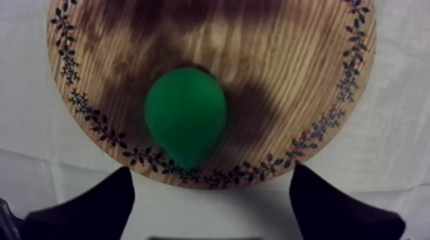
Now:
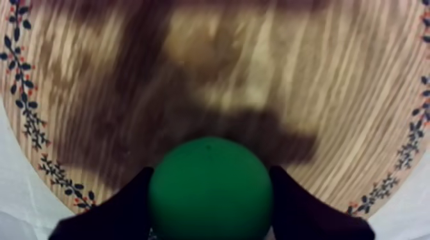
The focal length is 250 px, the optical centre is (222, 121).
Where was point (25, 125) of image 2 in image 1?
[63, 67]
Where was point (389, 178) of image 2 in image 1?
[334, 108]
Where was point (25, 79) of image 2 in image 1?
[68, 35]
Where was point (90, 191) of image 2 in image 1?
[104, 116]
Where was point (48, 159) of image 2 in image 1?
[77, 91]
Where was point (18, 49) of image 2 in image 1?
[65, 16]
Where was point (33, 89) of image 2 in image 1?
[73, 41]
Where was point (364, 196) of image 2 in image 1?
[314, 124]
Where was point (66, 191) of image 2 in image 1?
[86, 117]
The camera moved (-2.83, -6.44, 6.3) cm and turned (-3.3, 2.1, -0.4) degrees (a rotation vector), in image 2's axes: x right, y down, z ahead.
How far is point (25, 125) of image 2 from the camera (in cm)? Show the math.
Match in image 1: (63, 67)
Lens distortion: too large to triangulate
Depth by eye ≈ 12.4 cm
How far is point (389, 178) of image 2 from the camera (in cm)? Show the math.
Match in image 1: (334, 108)
Lens distortion: too large to triangulate
Depth by eye ≈ 14.9 cm
